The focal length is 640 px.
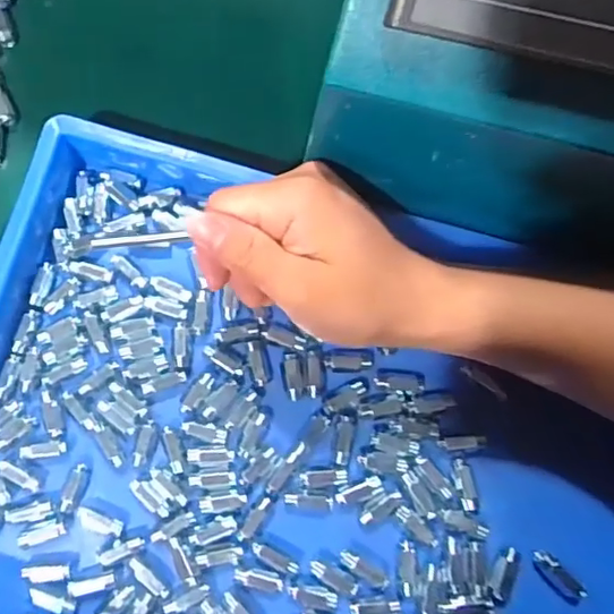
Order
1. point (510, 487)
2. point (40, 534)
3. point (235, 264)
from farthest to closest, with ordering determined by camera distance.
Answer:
point (510, 487), point (40, 534), point (235, 264)

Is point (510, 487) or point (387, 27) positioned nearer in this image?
point (387, 27)

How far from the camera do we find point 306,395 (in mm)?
394

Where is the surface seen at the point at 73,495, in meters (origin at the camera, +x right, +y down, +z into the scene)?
(-0.139, 0.111, 0.369)

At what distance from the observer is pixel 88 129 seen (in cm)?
36.8

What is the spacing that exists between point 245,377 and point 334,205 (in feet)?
0.459

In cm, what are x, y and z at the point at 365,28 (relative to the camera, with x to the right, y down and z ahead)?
(2.2, -10.9, 24.6)

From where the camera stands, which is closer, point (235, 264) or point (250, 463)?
point (235, 264)

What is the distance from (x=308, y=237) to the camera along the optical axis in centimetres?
29.1

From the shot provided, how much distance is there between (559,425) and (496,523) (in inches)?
2.61

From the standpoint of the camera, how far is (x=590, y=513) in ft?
1.323

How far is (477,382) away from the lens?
401 millimetres

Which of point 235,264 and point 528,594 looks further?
point 528,594

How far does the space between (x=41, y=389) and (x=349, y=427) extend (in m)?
0.188

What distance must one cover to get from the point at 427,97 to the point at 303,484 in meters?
0.229

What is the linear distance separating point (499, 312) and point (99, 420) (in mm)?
233

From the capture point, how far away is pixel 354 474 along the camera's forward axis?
392mm

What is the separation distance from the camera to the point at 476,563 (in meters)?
0.384

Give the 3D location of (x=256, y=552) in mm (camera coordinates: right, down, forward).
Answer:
(-31, 139, 376)

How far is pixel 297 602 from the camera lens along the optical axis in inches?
14.70

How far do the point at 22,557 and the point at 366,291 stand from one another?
0.256 m

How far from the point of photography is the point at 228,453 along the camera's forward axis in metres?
0.380

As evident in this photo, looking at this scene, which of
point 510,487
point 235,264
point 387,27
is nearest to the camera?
point 387,27
